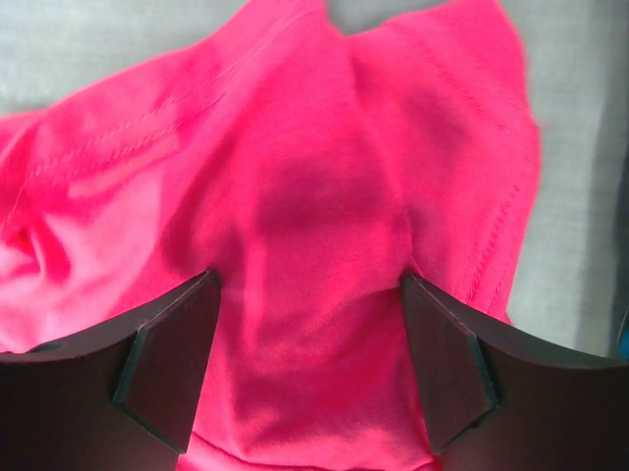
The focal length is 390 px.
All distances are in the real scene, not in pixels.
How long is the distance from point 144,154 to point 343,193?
75mm

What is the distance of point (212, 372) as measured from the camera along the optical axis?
0.152 m

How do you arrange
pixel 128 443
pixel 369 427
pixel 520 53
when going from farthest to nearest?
pixel 369 427
pixel 520 53
pixel 128 443

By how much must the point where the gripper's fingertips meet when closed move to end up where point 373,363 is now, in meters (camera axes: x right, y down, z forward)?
(0.025, 0.032, 0.001)

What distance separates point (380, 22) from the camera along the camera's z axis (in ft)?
0.431

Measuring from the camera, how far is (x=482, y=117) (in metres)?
0.133

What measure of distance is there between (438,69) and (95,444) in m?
0.139

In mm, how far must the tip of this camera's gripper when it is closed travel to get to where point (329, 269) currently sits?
11

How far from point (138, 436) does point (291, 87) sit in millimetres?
112

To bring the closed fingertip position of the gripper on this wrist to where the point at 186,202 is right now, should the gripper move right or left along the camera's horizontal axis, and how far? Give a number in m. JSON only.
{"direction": "left", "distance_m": 0.045}

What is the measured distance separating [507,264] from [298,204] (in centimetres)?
8.1

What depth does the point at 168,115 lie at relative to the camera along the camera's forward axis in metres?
0.138

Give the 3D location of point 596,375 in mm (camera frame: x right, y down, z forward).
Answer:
(35, 17, 47)

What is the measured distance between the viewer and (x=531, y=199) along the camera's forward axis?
0.455ft

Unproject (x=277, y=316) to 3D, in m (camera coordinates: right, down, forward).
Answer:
(-0.015, 0.031, 0.147)

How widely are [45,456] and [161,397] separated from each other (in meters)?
0.036

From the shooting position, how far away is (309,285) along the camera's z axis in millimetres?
145

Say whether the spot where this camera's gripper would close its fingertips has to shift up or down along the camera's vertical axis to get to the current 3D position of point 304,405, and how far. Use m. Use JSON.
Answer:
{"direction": "down", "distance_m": 0.049}

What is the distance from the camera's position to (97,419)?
0.068 m

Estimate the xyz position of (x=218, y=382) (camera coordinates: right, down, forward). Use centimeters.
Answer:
(-3.8, 5.8, 15.1)

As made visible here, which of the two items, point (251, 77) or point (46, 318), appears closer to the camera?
point (251, 77)

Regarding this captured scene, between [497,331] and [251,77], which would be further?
[251,77]

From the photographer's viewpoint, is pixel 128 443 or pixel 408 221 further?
pixel 408 221

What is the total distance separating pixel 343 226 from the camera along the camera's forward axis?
144 millimetres

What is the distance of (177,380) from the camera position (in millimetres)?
106

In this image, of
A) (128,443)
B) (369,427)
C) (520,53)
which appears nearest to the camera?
(128,443)

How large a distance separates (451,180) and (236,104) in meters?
0.082
